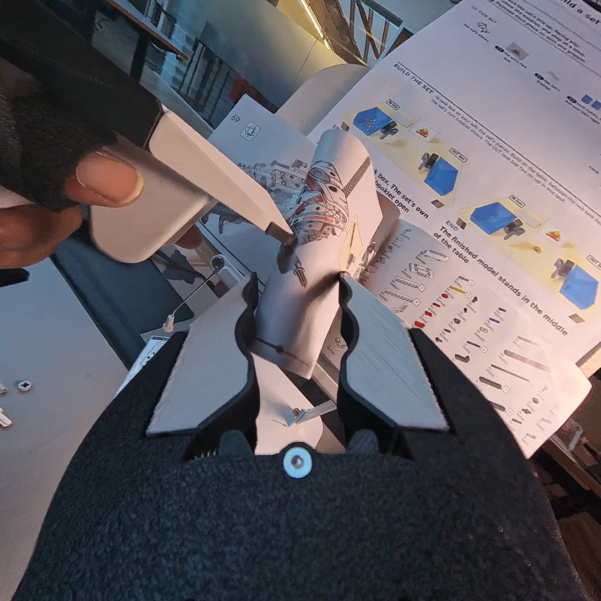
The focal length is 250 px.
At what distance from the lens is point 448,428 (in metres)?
0.062

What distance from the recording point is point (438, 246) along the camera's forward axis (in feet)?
0.671

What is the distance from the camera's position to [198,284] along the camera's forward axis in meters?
0.436

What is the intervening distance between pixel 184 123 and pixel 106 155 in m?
0.028

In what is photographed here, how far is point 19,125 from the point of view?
72 millimetres

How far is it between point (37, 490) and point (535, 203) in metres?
0.432

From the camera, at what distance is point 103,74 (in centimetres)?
7.1

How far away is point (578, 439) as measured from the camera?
1207mm

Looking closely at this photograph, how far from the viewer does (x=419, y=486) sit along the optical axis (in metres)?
0.048

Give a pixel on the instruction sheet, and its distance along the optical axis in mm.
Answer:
(487, 162), 208 mm

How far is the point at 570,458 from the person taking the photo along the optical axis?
1.143 meters

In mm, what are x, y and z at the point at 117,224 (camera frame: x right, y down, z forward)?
(-71, -30, 98)

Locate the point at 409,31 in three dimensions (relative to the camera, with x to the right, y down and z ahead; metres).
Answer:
(1.214, -2.987, 2.799)

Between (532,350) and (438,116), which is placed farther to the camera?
(438,116)

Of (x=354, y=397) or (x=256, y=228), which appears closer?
(x=354, y=397)

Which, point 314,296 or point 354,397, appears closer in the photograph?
point 354,397

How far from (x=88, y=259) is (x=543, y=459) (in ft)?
6.648

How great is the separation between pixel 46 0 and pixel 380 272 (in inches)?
152.18
